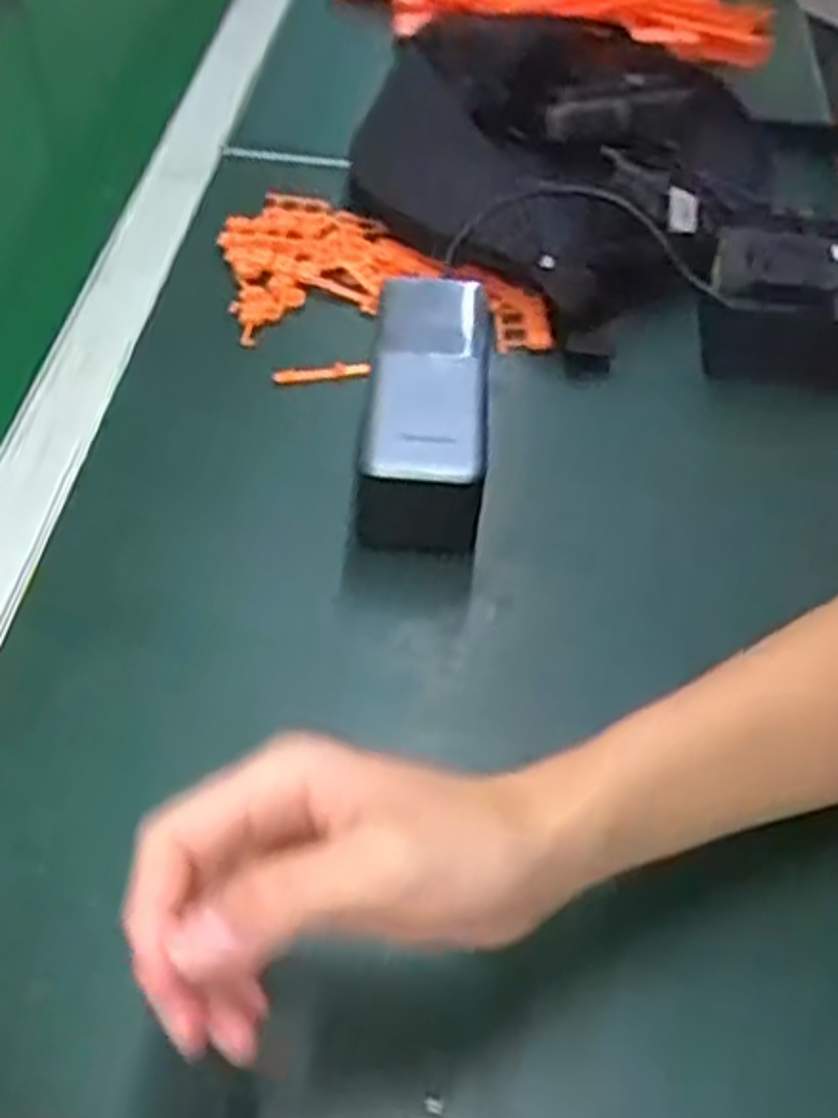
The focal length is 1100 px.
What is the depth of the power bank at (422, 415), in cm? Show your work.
Endpoints: (432, 277), (415, 553)
Actual span ≈ 12.8 cm
Span in pixels = √((432 − 415)² + (553 − 277)²) = 277 px
Distance from the camera = focal length × actual span / span in pixels = 1100 × 12.8 / 277 = 50.8 cm
